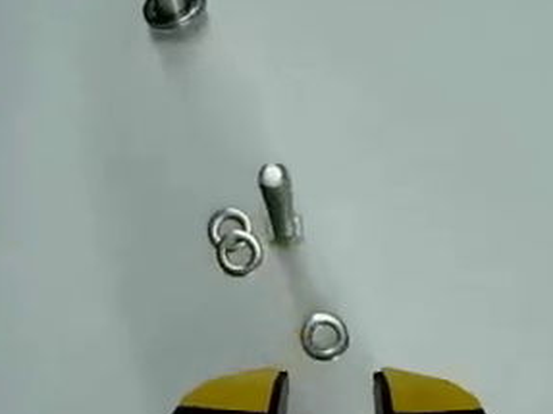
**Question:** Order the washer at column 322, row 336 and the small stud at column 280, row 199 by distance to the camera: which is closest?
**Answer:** small stud

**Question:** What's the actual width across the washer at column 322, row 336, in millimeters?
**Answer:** 20

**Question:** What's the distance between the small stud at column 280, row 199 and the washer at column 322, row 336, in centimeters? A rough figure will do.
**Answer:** 7

